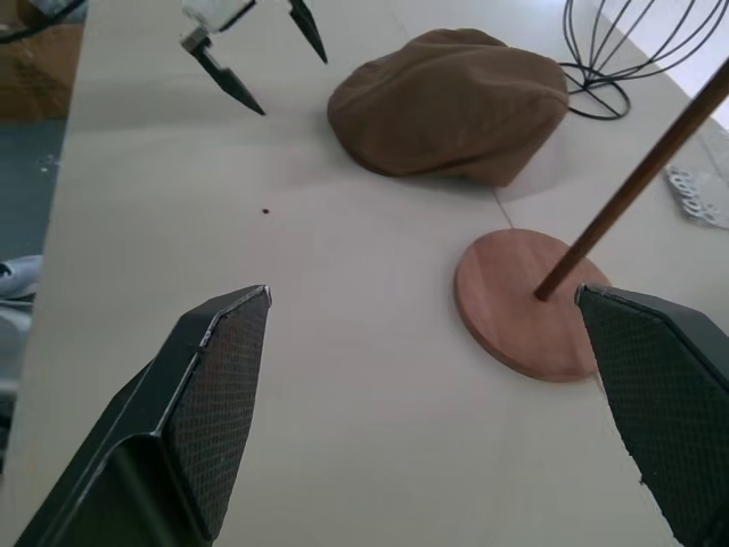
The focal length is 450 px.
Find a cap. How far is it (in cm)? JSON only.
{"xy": [456, 103], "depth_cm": 40.6}
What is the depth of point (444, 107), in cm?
40.8
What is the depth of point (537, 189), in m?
0.463
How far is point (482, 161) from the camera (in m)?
0.425
